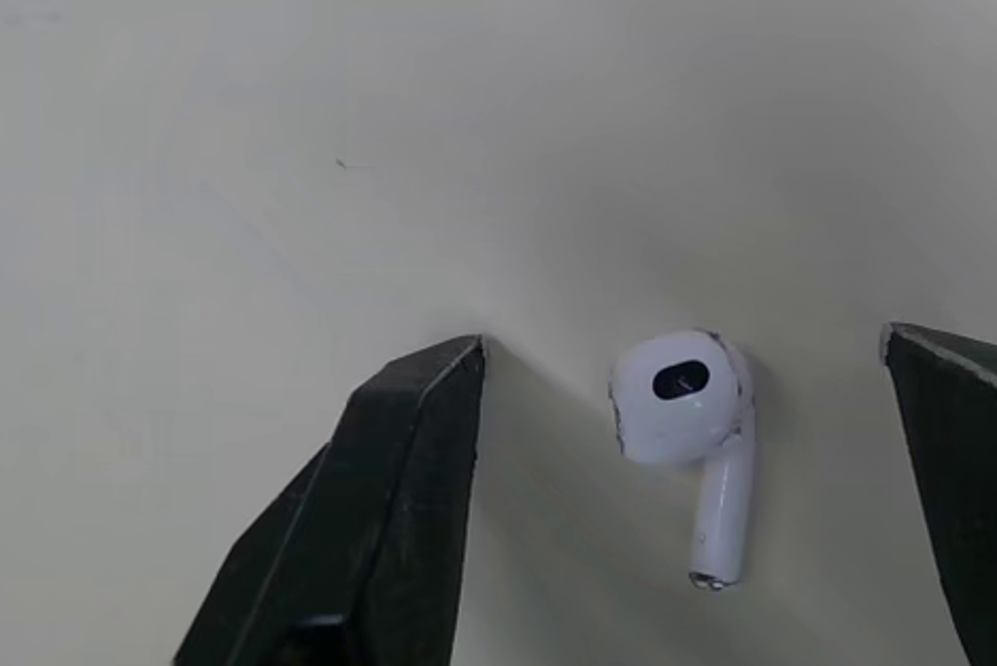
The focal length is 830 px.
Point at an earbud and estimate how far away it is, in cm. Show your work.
Position in the image: (683, 394)
Edge pixels: (671, 335), (719, 590)
Span in pixels = sqrt((719 - 671)**2 + (590 - 335)**2) = 259 px
Physical span ~ 3.1 cm
Depth = focal length * physical span / span in pixels = 830 * 3.1 / 259 = 9.9 cm
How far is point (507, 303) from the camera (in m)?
0.103
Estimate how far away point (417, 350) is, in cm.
9.8
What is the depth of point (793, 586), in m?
0.101
